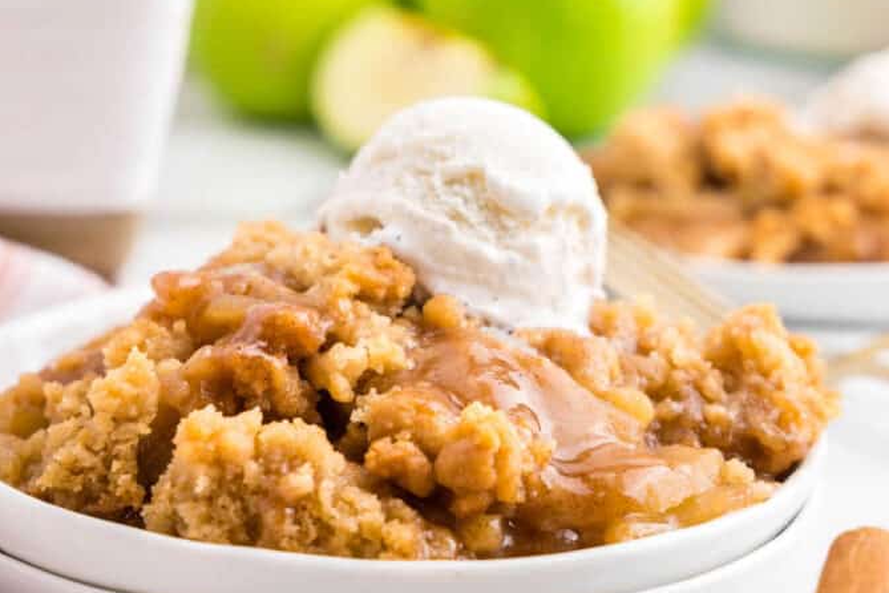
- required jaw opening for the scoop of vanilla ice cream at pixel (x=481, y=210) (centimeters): 5.4
